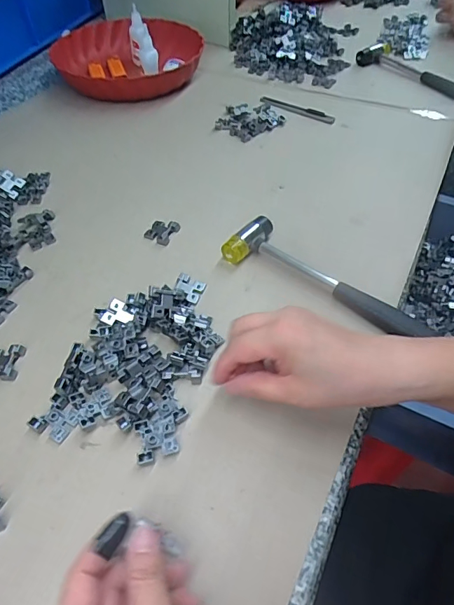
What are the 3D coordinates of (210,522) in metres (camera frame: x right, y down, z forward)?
(-0.011, 0.150, 0.301)

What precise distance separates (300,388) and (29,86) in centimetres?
74.6

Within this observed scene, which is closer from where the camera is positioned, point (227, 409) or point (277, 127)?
point (227, 409)

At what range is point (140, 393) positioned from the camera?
348 mm

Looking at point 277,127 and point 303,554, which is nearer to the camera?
point 303,554

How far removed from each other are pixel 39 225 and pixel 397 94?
558 mm

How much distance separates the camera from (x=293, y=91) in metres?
0.716

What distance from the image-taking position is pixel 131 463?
325 mm

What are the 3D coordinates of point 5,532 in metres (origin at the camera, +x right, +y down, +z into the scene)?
(-0.151, 0.156, 0.300)

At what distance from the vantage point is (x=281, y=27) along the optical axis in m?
0.841

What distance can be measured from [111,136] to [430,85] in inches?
19.82

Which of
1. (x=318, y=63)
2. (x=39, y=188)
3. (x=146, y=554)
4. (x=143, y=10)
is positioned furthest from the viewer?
(x=143, y=10)

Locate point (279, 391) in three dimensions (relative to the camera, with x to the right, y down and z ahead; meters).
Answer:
(0.037, 0.061, 0.306)

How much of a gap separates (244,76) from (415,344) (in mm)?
635

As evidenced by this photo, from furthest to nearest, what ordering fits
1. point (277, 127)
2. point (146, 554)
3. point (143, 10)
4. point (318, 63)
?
point (143, 10)
point (318, 63)
point (277, 127)
point (146, 554)

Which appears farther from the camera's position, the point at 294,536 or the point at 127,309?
the point at 127,309

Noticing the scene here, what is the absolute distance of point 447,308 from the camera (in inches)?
25.40

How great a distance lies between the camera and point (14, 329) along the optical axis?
0.410 meters

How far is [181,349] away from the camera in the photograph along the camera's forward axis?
0.381 metres

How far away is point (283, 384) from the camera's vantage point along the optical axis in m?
0.303

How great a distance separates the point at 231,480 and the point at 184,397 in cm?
7.7

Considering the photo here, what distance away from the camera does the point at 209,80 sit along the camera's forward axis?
76.6cm

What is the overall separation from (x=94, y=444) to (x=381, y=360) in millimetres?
220
